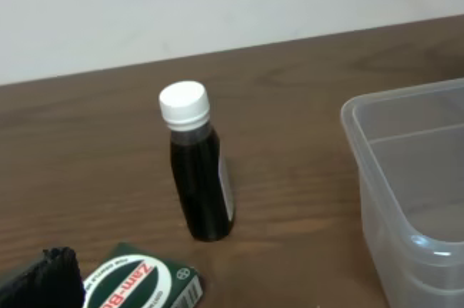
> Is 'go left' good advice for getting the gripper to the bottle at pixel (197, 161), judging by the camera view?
yes
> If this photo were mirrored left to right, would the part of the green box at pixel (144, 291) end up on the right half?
yes
